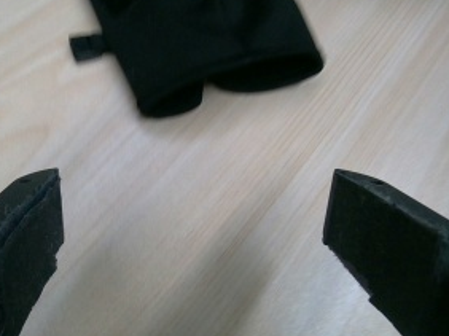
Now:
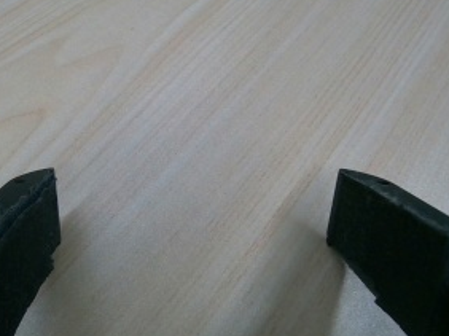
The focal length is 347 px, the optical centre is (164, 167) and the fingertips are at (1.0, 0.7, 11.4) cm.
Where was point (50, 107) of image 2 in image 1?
[54, 123]
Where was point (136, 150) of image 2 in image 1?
[129, 168]
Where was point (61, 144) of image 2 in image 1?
[65, 158]
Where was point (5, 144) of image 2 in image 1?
[16, 157]
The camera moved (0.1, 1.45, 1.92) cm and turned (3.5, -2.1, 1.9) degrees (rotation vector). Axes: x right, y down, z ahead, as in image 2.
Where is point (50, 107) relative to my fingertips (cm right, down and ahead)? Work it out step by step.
In image 1: (54, 123)
Lens distortion: small
With the camera's turn undone = (54, 123) rotated by (-3.5, 2.1, -1.9) degrees = (67, 148)
Disparity in y = 148 − 107 = 41 px
Pixels from centre = 148 − 167 = -19 px
Depth = (focal length × move down − pixels from centre × move ahead) ÷ disparity = (347 × 1.45 − (-19) × 1.92) ÷ 41 = (503.15 − (-36.48)) ÷ 41 = 539.63 ÷ 41 = 13.2 cm
Right of the camera = (x − centre x) × depth ÷ focal length = (50 − 164) × 13.2 ÷ 347 = -4.3 cm
Down from the camera = (y − centre y) × depth ÷ focal length = (107 − 167) × 13.2 ÷ 347 = -2.3 cm
From the fingertips = (right, down, depth) − fingertips = (-4.3, -2.3, 13.2) − (1.0, 0.7, 11.4) = (-5.3, -3.0, 1.8) cm
Between the fingers? no
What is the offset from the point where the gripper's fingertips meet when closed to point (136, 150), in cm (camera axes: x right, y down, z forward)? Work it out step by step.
In image 1: (129, 168)
Lens distortion: small
With the camera's turn undone = (129, 168) rotated by (-3.5, 2.1, -1.9) degrees = (142, 190)
Disparity in y = 190 − 150 = 40 px
Pixels from centre = 190 − 167 = 23 px
Depth = (focal length × move down − pixels from centre × move ahead) ÷ disparity = (347 × 1.45 − 23 × 1.92) ÷ 40 = (503.15 − 44.16) ÷ 40 = 458.99 ÷ 40 = 11.5 cm
Right of the camera = (x − centre x) × depth ÷ focal length = (136 − 164) × 11.5 ÷ 347 = -0.9 cm
Down from the camera = (y − centre y) × depth ÷ focal length = (150 − 167) × 11.5 ÷ 347 = -0.6 cm
From the fingertips = (right, down, depth) − fingertips = (-0.9, -0.6, 11.5) − (1.0, 0.7, 11.4) = (-1.9, -1.3, 0.1) cm
Between the fingers? maybe
